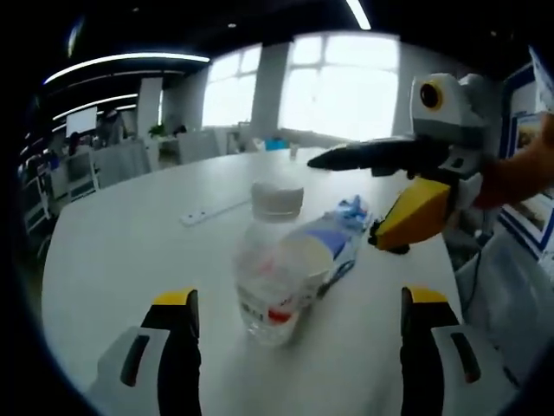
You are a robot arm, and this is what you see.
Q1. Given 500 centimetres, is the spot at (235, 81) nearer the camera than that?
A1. yes

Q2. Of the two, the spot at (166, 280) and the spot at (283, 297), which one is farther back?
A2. the spot at (166, 280)

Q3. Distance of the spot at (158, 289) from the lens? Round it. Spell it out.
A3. twenty centimetres

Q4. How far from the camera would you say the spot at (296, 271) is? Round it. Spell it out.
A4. twelve centimetres

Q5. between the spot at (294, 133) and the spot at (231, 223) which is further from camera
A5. the spot at (294, 133)

